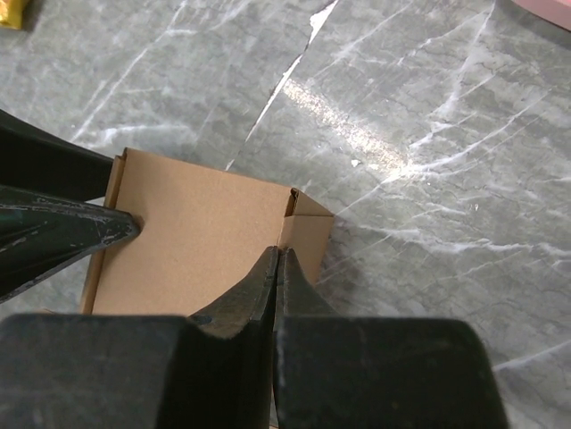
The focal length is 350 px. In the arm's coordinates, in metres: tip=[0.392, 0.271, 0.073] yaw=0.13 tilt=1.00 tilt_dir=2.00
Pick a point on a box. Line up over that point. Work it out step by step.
Box: at (209, 221)
Where the gripper would land: (316, 251)
Gap right in the image ≈ -0.039 m
Gap up in the image ≈ 0.015 m
Image right, in the arm's axes = (cos(yaw), sin(yaw)) = (cos(0.13), sin(0.13)) = (0.992, 0.130)
Image up, in the arm's axes = (-sin(yaw), cos(yaw)) = (-0.130, 0.992)
Move = gap right × image right + gap up × image up = -0.039 × (0.992, 0.130) + 0.015 × (-0.130, 0.992) = (-0.041, 0.010) m
Goal = tip + move = (0.392, 0.271) + (-0.041, 0.010) = (0.351, 0.281) m
Distance to move = √((-0.041)² + 0.010²) = 0.042 m
Lined up already (within 0.02 m)? 0.042 ≥ 0.02, so no
